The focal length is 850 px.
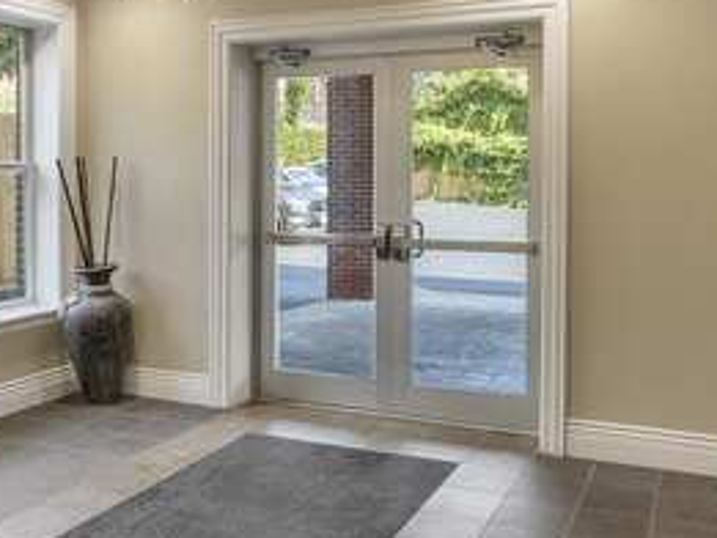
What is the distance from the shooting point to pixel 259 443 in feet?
13.9

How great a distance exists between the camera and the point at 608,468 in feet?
12.9

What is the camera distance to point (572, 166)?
3.93 metres

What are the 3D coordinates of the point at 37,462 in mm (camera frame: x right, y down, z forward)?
(-1450, 863, 3971)

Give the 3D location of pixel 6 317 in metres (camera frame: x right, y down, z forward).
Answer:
(-1.88, 0.24, 4.65)

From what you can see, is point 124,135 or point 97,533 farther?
point 124,135

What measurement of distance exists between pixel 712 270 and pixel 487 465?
4.35 ft

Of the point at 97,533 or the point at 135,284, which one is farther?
the point at 135,284

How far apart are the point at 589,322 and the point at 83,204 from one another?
2912 mm

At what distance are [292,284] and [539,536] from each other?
2.21m

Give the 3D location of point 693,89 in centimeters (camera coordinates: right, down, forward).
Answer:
(149, -80, 370)

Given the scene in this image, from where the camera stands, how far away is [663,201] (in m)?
3.80

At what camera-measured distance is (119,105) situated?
16.2 feet

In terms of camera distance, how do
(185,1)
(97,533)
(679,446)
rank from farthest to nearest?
(185,1) > (679,446) > (97,533)

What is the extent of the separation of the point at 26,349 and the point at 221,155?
1.53 meters

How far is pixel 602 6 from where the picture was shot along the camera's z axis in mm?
3816

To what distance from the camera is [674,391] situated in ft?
12.7

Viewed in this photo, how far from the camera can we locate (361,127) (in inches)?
182

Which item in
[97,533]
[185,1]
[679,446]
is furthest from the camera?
[185,1]

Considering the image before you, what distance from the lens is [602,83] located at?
3855 millimetres

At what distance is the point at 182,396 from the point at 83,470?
112 centimetres

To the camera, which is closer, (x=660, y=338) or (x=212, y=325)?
(x=660, y=338)

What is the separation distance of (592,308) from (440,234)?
2.95ft
